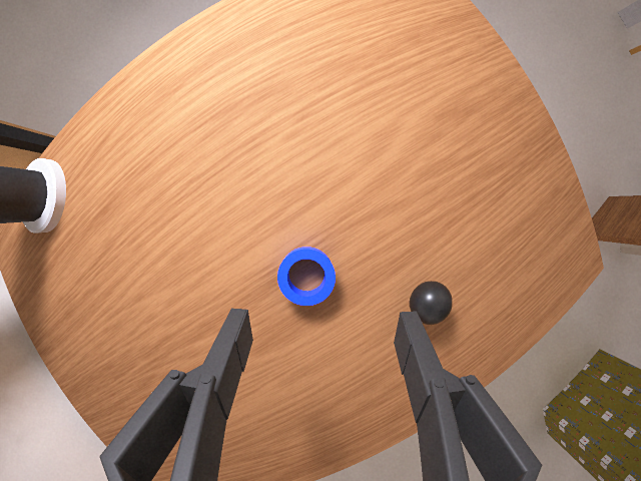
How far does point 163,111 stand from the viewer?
242mm

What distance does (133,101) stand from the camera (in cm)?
23.9

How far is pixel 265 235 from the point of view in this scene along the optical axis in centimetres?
25.5

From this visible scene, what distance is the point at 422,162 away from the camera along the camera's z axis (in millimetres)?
254

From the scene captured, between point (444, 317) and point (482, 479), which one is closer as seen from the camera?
point (444, 317)

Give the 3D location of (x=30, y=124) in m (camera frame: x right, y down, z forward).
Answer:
(-1.572, -0.627, 0.917)

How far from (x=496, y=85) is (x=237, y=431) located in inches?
19.04

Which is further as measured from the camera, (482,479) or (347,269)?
(482,479)

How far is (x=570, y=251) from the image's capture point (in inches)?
10.54

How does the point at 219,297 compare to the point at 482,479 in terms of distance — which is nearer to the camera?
the point at 219,297

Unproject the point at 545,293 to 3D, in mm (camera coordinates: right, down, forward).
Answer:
(268, 63, 270)

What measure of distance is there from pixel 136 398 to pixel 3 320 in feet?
0.852

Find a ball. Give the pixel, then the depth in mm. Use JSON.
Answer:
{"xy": [431, 302], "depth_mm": 226}

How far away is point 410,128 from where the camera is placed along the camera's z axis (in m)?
0.251

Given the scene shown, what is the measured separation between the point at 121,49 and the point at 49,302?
4.288 feet

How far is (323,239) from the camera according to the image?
25.7cm

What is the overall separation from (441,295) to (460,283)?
5.3 cm

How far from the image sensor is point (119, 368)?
0.260 metres
